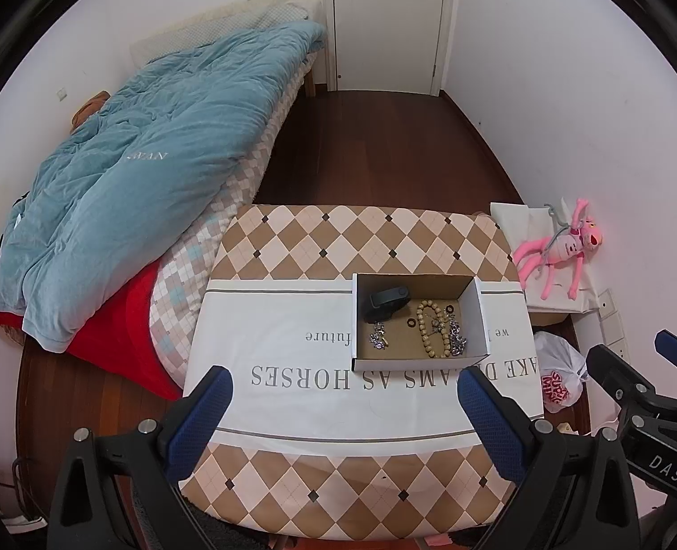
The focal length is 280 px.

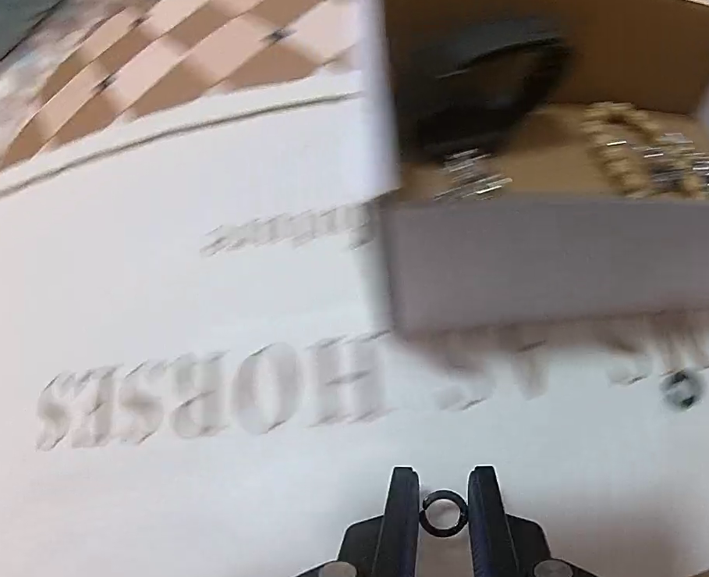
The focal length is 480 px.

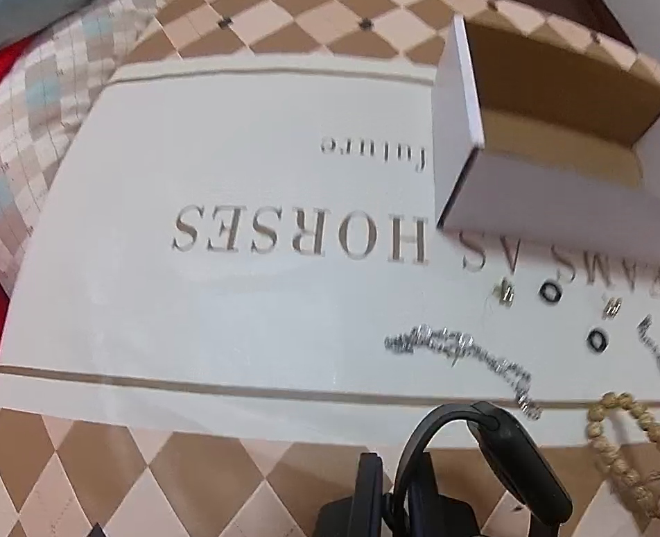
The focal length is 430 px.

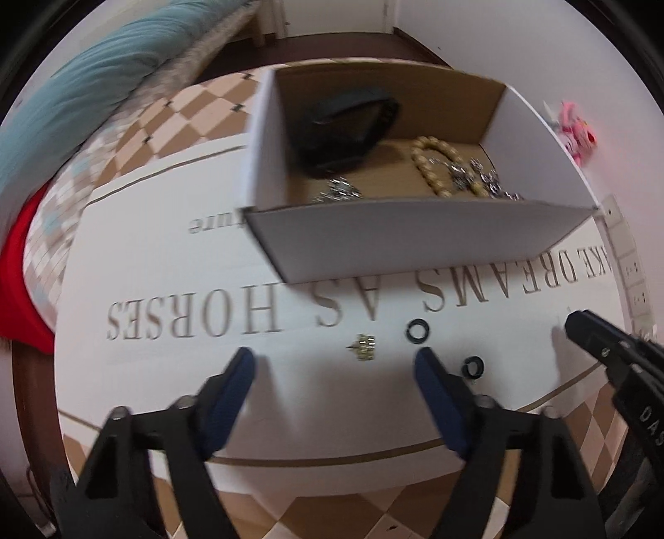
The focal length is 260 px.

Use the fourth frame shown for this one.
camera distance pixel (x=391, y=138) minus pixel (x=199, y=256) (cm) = 2.6
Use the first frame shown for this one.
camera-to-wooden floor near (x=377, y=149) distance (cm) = 138.9
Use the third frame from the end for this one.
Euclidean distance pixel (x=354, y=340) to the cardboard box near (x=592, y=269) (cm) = 8.0
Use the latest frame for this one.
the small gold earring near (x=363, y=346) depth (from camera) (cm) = 12.9
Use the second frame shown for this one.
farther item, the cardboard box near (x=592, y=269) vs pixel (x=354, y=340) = pixel (x=354, y=340)
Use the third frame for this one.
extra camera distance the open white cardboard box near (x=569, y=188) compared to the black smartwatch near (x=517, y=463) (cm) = 8.0
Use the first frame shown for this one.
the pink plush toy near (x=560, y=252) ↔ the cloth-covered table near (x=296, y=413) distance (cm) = 90.6
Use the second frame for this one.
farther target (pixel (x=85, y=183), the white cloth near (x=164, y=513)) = pixel (x=85, y=183)
